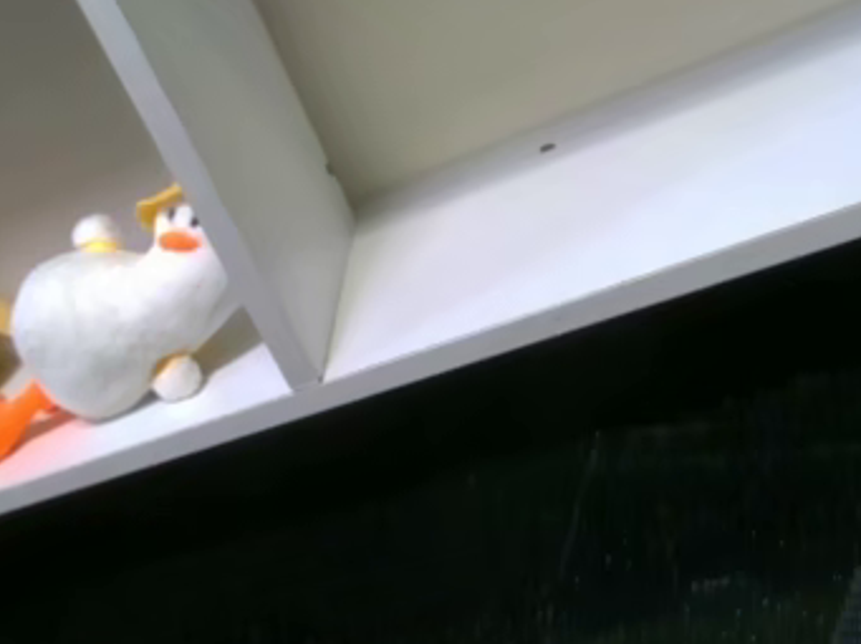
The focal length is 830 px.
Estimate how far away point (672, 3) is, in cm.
42.2
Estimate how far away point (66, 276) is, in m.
0.36
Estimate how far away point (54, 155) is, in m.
0.47
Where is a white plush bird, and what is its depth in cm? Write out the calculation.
Position in the image: (119, 309)
Edge pixels: (54, 257), (114, 416)
Size in the image = √((114 - 54)² + (416 - 257)²) = 170 px
Physical size ≈ 7.5 cm
Distance from the camera = focal length · physical size / size in the image = 830 · 7.5 / 170 = 36.6 cm
